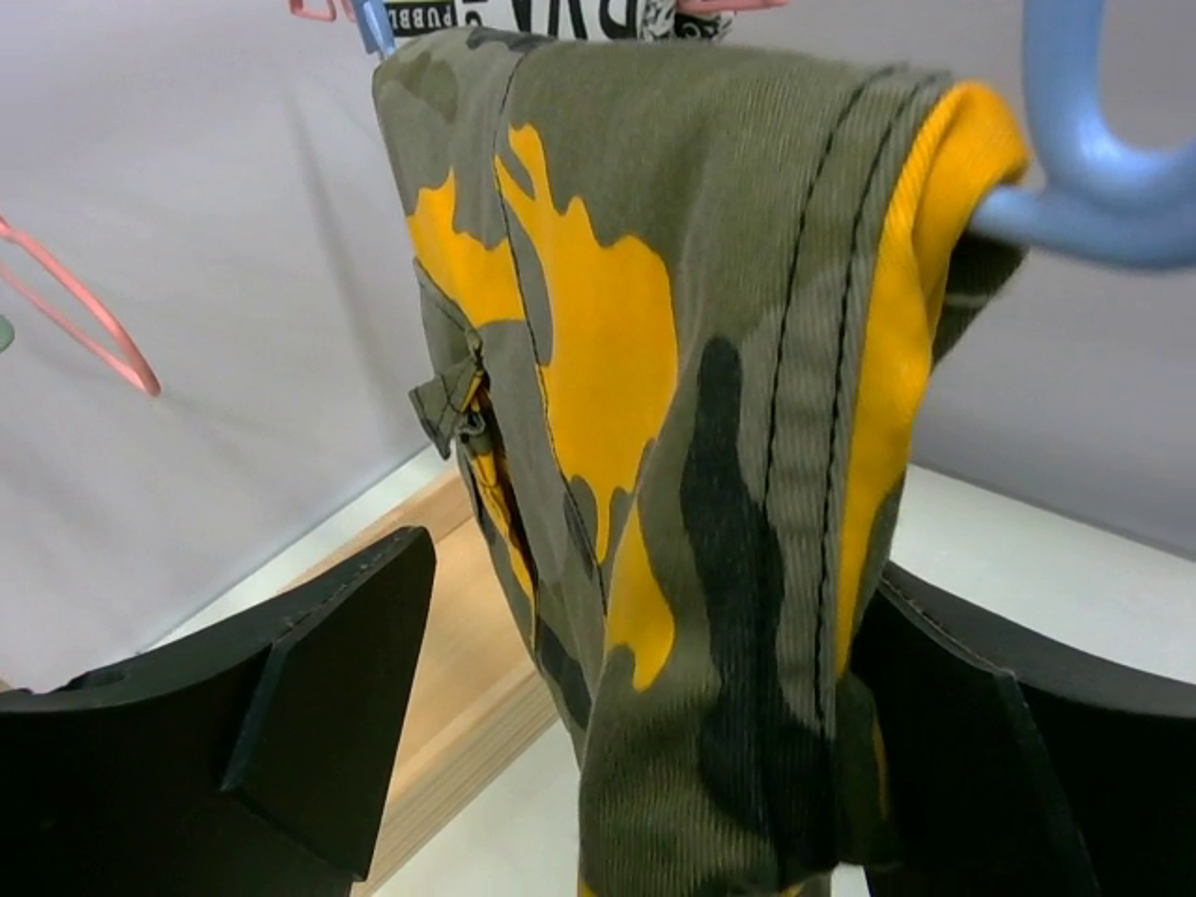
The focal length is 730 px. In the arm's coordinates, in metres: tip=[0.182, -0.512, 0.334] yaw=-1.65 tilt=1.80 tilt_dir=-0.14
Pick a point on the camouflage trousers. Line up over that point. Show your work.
Camouflage trousers: at (654, 374)
Spot straight below the gripper: (612, 543)
Offset right in the image: about 0.018 m
Offset up in the image: about -0.015 m, ignoring height (the point only appears above the landing spot because of the viewpoint)
Image right, in the arm's axes = (cos(yaw), sin(yaw)) = (cos(-1.65), sin(-1.65)) = (-0.079, -0.997)
Image up, in the arm's axes = (-sin(yaw), cos(yaw)) = (0.997, -0.079)
Move = offset right * image right + offset up * image up = 0.018 * (-0.079, -0.997) + (-0.015) * (0.997, -0.079) = (-0.016, -0.017) m
Goal = tip + move = (0.182, -0.512) + (-0.016, -0.017) = (0.166, -0.529) m
Distance to move = sqrt((-0.016)^2 + (-0.017)^2) = 0.023 m
Lined up before the move (within 0.02 m)? 0.023 >= 0.02, so no
